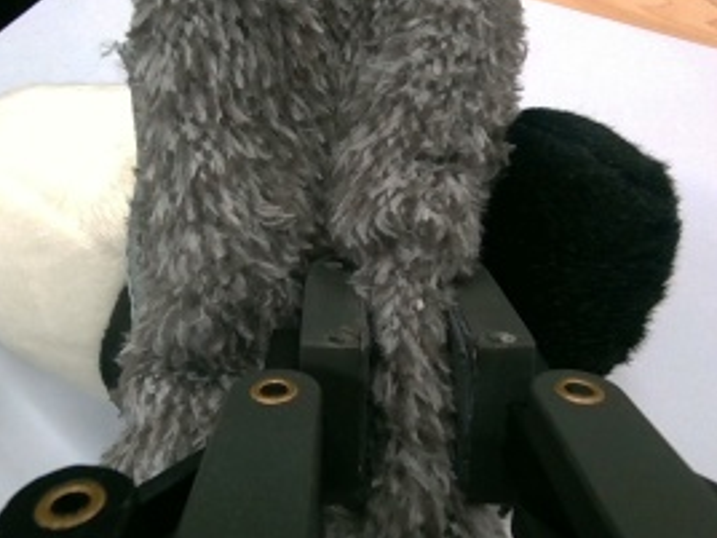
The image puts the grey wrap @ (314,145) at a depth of ten centimetres.
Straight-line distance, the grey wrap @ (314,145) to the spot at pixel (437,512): six centimetres.
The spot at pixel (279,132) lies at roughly nine centimetres from the camera.
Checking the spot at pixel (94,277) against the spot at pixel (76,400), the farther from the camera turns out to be the spot at pixel (76,400).
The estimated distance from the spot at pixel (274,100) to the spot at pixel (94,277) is ten centimetres.
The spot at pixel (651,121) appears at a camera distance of twenty-nine centimetres.
